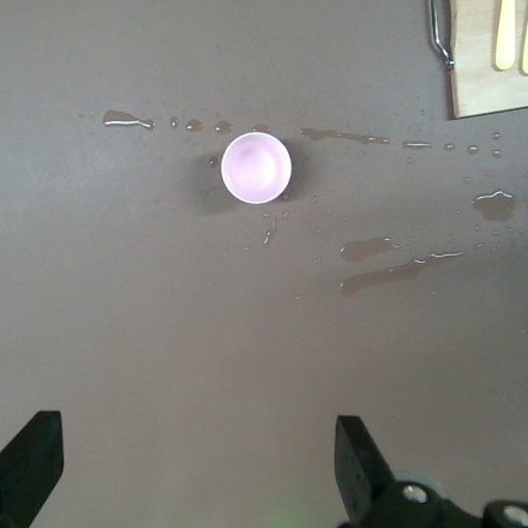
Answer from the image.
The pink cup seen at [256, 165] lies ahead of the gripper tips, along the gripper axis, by 37.1 cm.
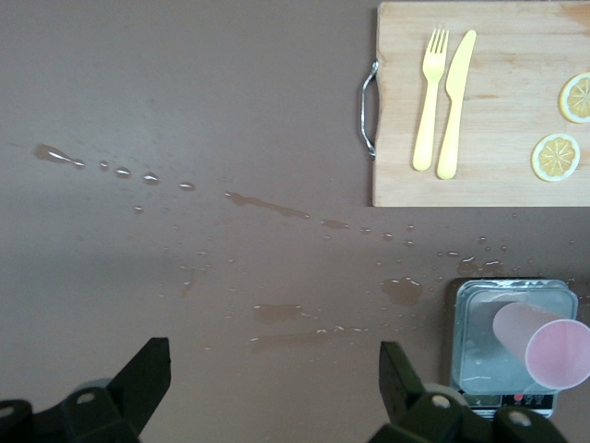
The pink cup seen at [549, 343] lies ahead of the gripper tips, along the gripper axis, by 20.0 cm.
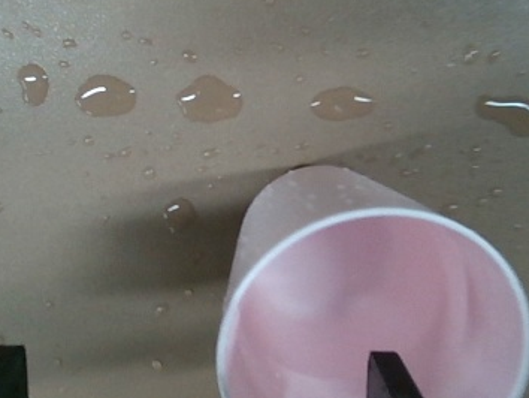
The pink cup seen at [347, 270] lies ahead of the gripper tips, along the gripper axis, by 5.7 cm.
